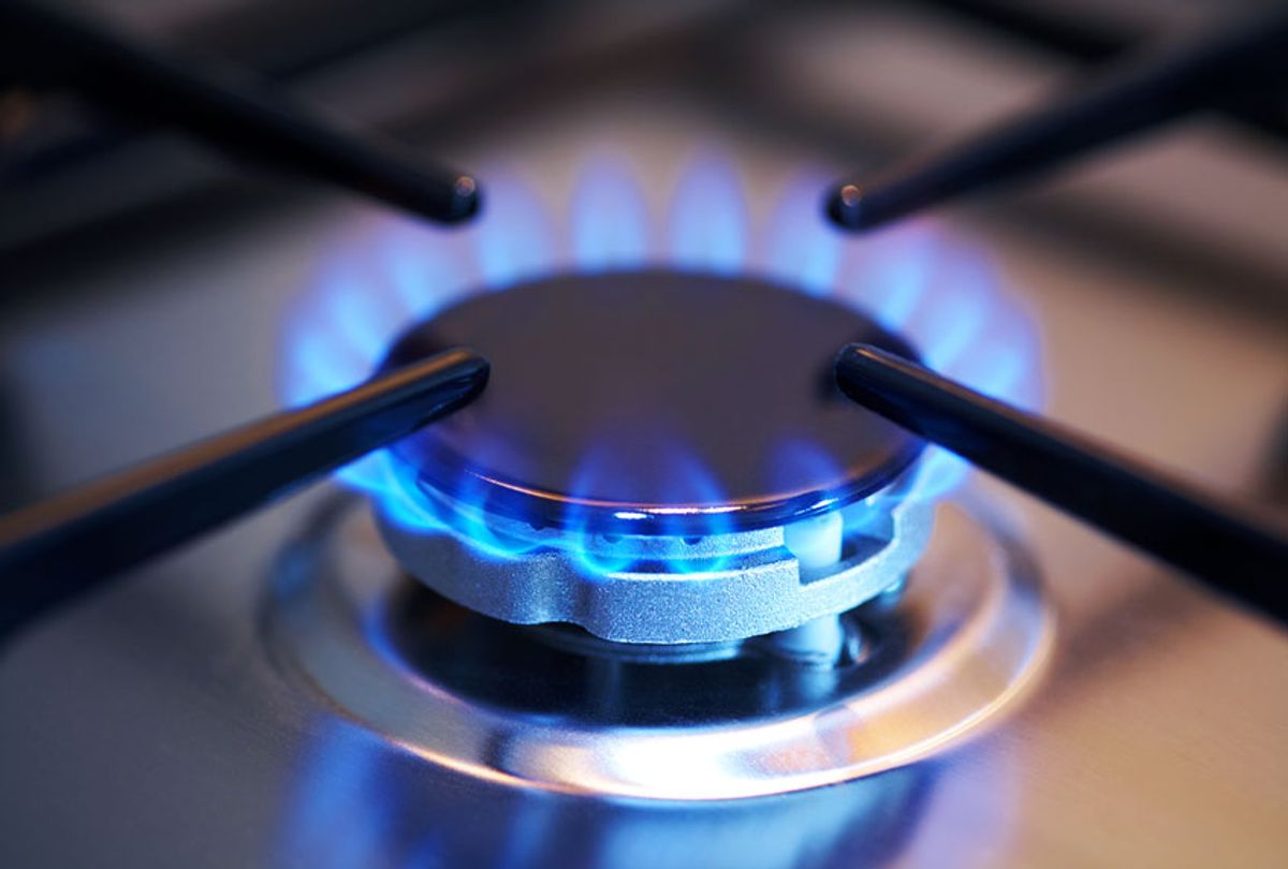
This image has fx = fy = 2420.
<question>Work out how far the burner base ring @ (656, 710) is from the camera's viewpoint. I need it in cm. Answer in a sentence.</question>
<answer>Measured from the camera, the burner base ring @ (656, 710) is 31.4 centimeters away.</answer>
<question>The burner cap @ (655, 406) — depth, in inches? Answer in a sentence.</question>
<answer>The camera sees the burner cap @ (655, 406) at a depth of 12.8 inches.</answer>
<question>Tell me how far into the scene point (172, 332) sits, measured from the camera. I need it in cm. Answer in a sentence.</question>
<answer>Measured from the camera, point (172, 332) is 39.6 centimeters away.</answer>
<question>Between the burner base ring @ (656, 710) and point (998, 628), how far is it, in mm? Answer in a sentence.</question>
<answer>distance from point (998, 628) to the burner base ring @ (656, 710) is roughly 51 millimeters</answer>
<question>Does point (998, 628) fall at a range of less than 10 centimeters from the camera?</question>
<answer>nope</answer>
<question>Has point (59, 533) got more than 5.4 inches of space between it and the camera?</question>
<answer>yep</answer>
